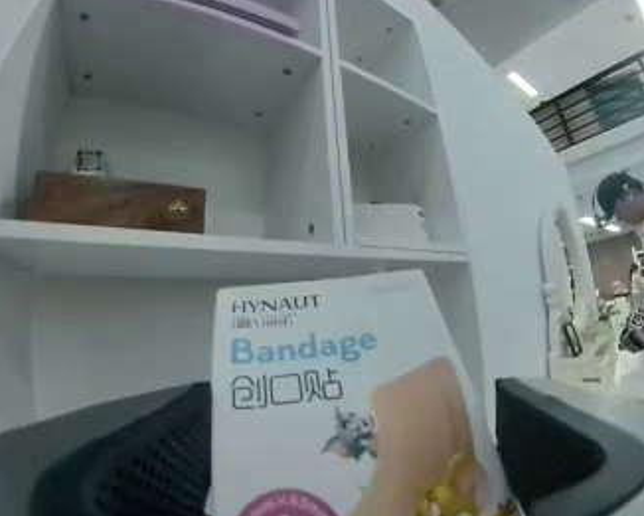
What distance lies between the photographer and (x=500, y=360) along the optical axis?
0.867 meters

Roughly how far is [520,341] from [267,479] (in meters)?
1.185

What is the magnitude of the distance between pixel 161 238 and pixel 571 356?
150.5cm

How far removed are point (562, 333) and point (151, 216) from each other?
1504 mm

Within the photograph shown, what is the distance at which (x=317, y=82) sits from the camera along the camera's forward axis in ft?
1.389

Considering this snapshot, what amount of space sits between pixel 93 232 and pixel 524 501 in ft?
1.057

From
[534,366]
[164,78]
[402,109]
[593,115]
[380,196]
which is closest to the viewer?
[164,78]

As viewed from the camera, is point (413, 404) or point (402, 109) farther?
point (402, 109)

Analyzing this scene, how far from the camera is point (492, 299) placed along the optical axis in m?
0.907

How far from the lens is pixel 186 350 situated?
1.623ft

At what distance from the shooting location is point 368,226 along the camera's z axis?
0.534 metres

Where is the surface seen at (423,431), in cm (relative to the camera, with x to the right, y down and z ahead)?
(2.7, 4.9, 7.4)

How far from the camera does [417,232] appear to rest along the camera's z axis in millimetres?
514

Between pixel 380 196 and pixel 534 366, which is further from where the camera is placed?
pixel 534 366

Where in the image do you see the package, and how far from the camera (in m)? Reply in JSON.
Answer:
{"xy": [332, 485], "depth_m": 0.066}

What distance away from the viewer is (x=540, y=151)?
1.581 m

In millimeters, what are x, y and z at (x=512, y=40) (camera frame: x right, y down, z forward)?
(2987, -3537, 3510)

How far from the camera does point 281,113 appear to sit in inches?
21.07
